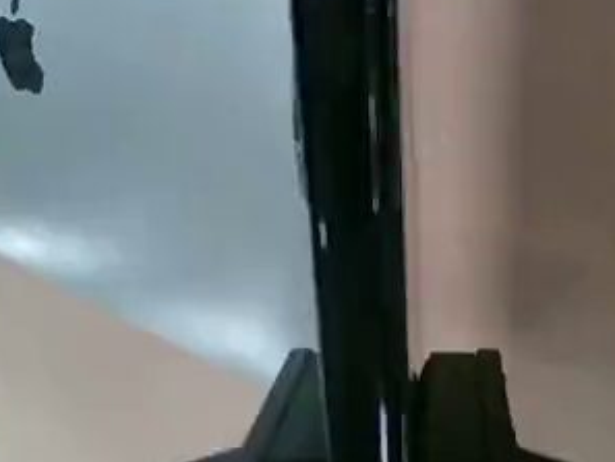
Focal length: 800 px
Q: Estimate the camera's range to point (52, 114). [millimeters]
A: Roughly 312 mm.
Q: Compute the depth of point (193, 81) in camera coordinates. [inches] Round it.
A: 10 in or so.
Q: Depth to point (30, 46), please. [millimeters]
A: About 306 mm.
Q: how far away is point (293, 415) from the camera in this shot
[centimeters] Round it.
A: Maybe 13 cm.
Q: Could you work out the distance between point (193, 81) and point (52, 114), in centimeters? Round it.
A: About 9 cm apart.
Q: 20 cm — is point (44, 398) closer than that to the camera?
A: No
